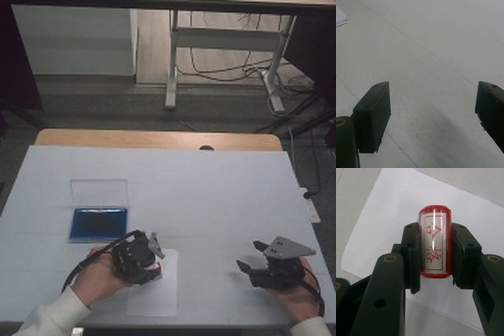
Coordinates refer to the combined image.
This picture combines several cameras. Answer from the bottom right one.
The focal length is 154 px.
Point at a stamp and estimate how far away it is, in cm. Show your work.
Pixel: (434, 244)
Opposite edges: (434, 205), (437, 278)
Size in the image = √((437 − 434)² + (278 − 205)²) = 73 px
Real size ≈ 4.8 cm
Depth = focal length × real size ÷ size in the image = 154 × 4.8 ÷ 73 = 10.1 cm
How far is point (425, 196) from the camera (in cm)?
13.5
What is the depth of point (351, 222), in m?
0.136
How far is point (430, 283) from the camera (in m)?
0.131
